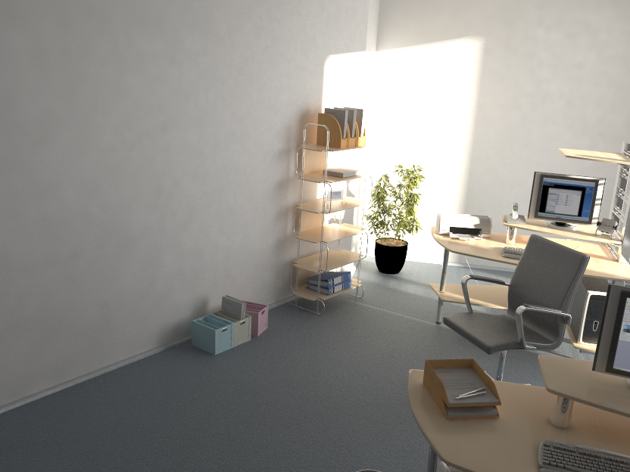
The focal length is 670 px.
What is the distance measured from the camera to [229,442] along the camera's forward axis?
3.74 metres

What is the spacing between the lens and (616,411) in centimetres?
254

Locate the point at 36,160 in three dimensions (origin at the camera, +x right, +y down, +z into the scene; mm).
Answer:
(-1567, -424, 3775)

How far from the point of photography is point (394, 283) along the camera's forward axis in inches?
256

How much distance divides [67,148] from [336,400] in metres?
2.25

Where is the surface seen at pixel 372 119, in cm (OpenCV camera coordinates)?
(60, -121, 697)

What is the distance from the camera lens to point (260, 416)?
13.2ft

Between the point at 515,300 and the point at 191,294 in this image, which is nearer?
the point at 515,300

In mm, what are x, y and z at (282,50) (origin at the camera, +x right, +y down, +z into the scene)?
(-253, -1423, 5173)

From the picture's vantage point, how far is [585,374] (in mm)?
2819

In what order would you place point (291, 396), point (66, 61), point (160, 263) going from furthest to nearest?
point (160, 263), point (291, 396), point (66, 61)

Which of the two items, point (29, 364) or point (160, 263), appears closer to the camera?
point (29, 364)

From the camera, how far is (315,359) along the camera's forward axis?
189 inches

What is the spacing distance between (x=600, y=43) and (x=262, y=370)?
14.6 feet

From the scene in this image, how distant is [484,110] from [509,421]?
15.0 ft

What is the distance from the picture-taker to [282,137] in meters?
5.39

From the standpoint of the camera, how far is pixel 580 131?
6.60m

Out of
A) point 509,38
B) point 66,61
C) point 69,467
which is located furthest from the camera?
point 509,38

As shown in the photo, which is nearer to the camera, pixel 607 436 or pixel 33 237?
pixel 607 436

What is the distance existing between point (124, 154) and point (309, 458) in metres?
2.17

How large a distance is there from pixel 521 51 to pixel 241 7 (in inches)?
121

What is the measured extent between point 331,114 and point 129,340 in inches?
93.8

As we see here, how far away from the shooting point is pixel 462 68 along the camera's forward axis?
21.9ft
